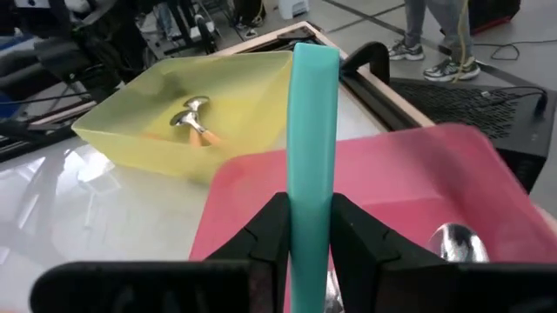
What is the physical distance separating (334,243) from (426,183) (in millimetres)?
166

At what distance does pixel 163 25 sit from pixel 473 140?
12.856 feet

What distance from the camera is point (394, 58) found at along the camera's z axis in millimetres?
2079

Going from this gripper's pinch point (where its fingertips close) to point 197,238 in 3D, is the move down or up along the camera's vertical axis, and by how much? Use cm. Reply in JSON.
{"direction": "down", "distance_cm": 3.4}

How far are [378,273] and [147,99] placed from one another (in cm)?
46.2

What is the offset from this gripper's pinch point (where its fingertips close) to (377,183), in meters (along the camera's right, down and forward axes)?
(0.068, 0.002, 0.124)

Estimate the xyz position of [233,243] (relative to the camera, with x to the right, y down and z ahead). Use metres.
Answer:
(-0.012, 0.020, 0.067)

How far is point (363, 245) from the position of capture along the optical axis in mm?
71

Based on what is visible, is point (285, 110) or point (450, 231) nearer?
point (450, 231)

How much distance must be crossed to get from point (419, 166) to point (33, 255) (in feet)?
1.322

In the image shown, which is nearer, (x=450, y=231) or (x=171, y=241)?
(x=450, y=231)

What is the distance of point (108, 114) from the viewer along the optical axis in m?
0.391

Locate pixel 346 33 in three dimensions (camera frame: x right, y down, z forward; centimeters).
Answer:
(59.2, -114.4, 257.4)

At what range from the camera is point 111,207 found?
0.332 metres

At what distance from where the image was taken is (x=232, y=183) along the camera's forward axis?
223 millimetres

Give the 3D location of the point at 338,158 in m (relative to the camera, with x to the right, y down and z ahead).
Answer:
(0.045, 0.000, 0.222)

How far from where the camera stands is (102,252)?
284 mm

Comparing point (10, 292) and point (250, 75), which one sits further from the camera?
point (250, 75)

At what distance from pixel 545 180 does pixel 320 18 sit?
8.421ft

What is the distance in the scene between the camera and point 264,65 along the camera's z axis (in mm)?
383

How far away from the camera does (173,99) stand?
0.477 meters

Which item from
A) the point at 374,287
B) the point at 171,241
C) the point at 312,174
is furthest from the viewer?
the point at 171,241

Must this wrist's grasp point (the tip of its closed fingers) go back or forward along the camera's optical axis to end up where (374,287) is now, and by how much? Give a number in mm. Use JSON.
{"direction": "back", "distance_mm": 42}

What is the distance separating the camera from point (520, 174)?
576mm

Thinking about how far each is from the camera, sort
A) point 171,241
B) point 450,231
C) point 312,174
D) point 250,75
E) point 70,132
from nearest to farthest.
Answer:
point 312,174 < point 450,231 < point 171,241 < point 250,75 < point 70,132

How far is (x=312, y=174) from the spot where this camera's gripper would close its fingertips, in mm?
20

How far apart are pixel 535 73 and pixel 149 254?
206.9 cm
